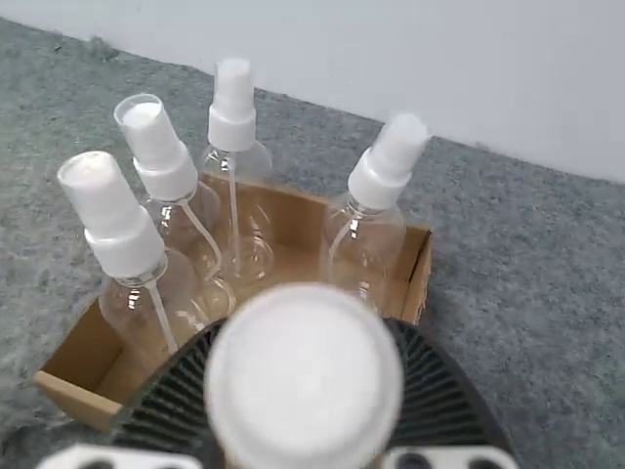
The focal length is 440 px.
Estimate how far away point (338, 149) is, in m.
0.40
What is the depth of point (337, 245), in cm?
22.5
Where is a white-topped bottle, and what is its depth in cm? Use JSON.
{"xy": [235, 161], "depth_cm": 22.5}
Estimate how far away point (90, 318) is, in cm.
22.2
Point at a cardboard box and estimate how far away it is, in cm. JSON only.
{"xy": [85, 378], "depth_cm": 22.9}
